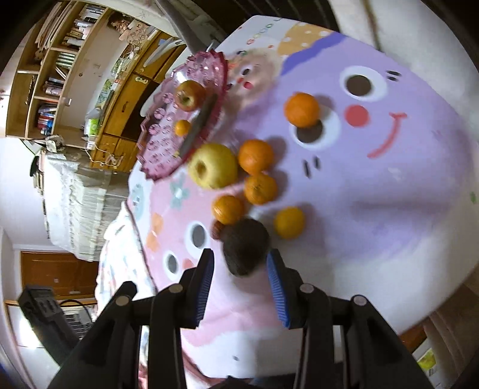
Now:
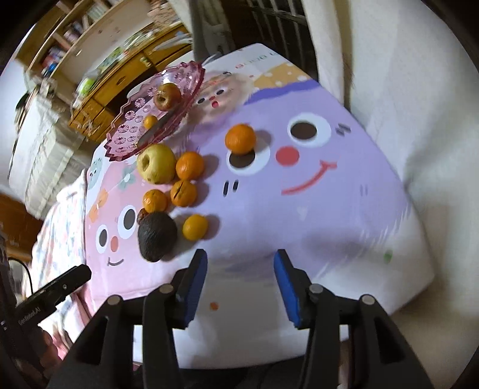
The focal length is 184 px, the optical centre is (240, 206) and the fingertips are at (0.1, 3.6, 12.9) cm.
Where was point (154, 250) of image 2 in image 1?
[248, 262]
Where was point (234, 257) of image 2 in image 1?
[342, 241]
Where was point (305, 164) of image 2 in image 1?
[378, 120]
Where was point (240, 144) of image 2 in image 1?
[306, 115]
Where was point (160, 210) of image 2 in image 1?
[239, 216]
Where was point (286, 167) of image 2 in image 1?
[361, 128]
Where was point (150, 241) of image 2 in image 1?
[243, 254]
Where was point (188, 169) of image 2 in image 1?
[257, 160]
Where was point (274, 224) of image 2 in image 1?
[373, 193]
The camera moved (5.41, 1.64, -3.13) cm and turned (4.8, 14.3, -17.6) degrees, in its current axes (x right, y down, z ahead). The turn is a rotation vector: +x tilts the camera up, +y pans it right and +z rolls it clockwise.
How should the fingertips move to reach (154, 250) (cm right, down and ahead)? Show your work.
Same point in image 1: (248, 262)
Lens distortion: too large to triangulate
Estimated depth ≈ 22.8 cm
Right of the camera ≈ -11.8 cm
Down from the camera ≈ 6.1 cm
From the fingertips = (right, down, depth) - fingertips = (-11.8, 6.1, 22.8) - (0.1, 3.6, 12.9) = (-11.9, 2.5, 9.9) cm
Would the fingertips close on that exact spot? no
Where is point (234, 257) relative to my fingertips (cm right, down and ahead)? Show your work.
Same point in image 1: (342, 241)
Lens distortion: too large to triangulate
Estimated depth ≈ 22.5 cm
Right of the camera ≈ -0.7 cm
Down from the camera ≈ 6.5 cm
From the fingertips = (right, down, depth) - fingertips = (-0.7, 6.5, 22.5) - (0.1, 3.6, 12.9) = (-0.8, 2.9, 9.6) cm
Would the fingertips close on that exact spot? no
